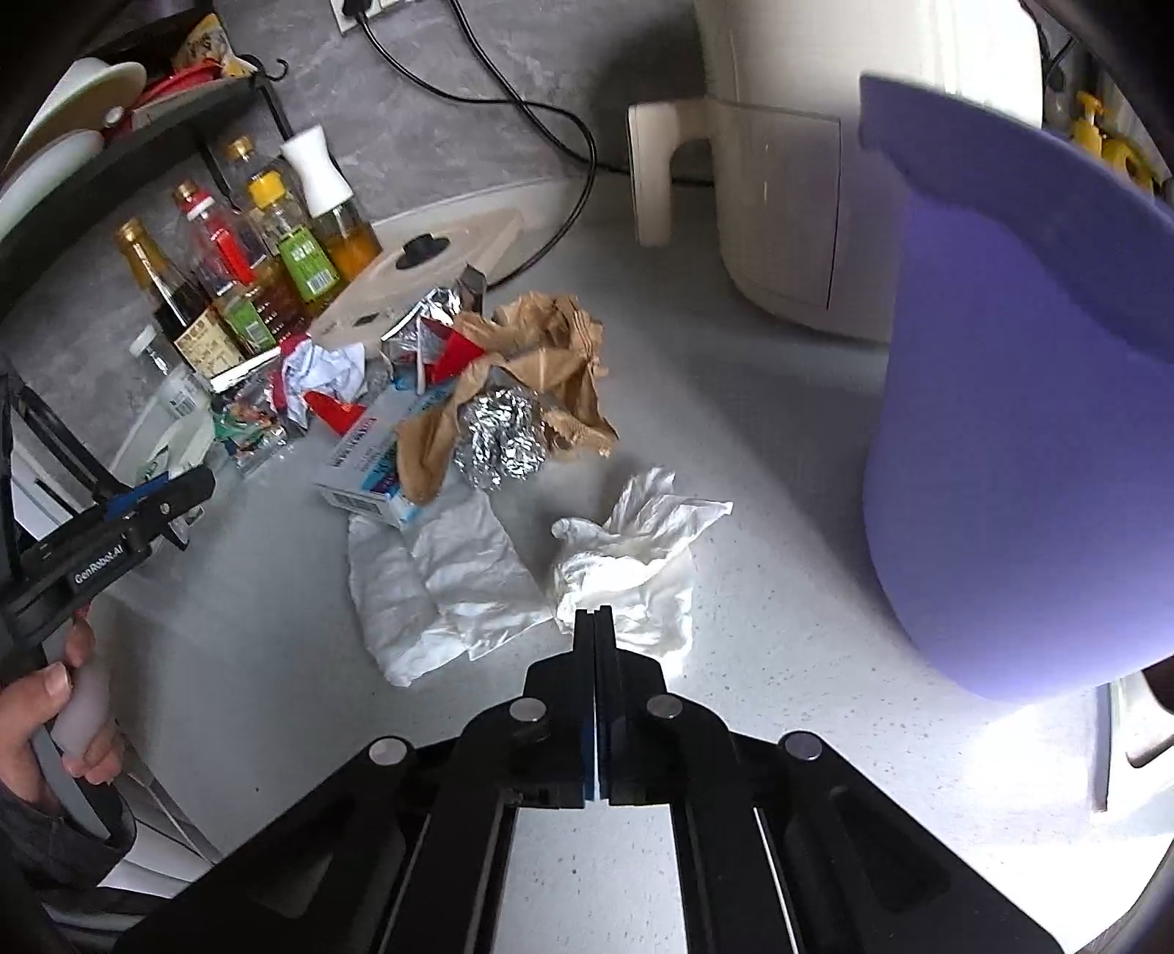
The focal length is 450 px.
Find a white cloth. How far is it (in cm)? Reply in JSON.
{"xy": [629, 564], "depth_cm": 16.2}
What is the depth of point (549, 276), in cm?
33.0
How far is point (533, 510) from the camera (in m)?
0.205
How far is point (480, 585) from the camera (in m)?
0.178
